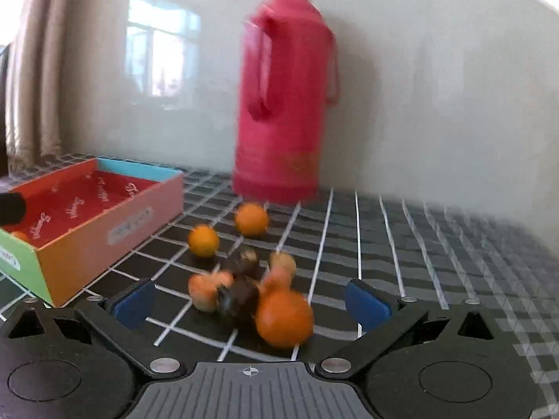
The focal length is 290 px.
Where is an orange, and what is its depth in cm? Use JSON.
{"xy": [251, 218], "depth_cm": 33.5}
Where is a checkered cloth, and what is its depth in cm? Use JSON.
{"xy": [445, 257], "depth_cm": 31.7}
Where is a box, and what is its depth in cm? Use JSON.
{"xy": [56, 268], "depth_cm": 19.2}
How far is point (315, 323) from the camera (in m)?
0.216
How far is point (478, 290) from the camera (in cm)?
24.8
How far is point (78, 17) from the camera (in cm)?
60.3
